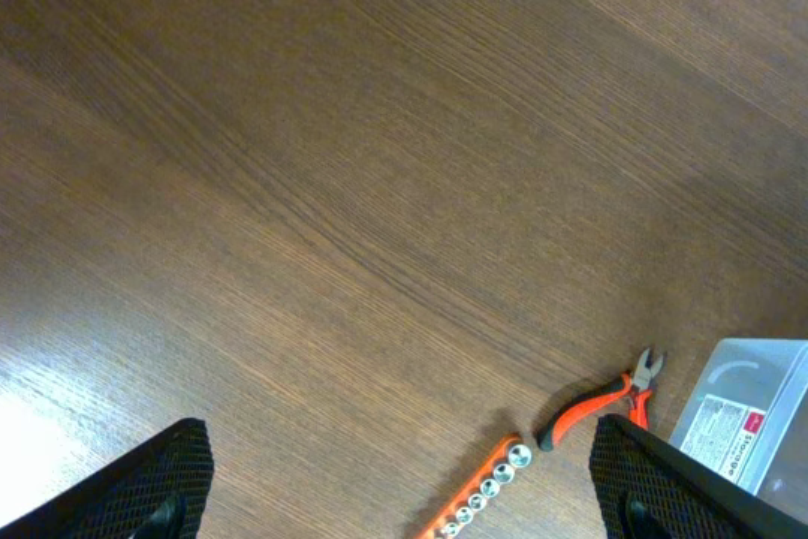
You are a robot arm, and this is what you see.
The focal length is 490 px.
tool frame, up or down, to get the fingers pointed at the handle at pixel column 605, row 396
down
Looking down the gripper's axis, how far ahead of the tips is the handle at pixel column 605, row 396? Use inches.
8.1 inches
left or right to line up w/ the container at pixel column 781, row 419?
right
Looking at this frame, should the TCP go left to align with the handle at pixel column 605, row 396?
no
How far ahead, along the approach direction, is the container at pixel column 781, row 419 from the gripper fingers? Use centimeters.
13.2 centimeters
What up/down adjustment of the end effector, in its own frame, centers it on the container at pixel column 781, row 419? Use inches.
down 4.7 inches
